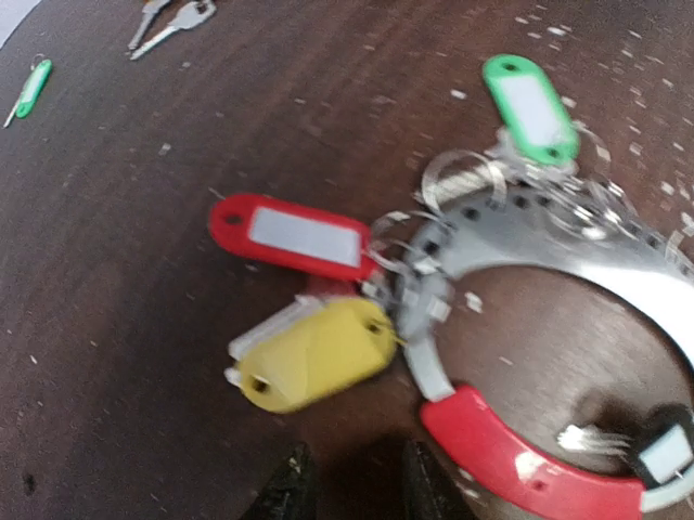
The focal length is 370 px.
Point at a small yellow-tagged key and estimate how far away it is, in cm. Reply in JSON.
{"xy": [336, 347], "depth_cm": 9.6}
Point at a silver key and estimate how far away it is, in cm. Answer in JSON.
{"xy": [193, 13], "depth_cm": 14.9}
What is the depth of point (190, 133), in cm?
13.1
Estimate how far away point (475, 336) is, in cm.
9.9
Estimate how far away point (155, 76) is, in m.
0.144
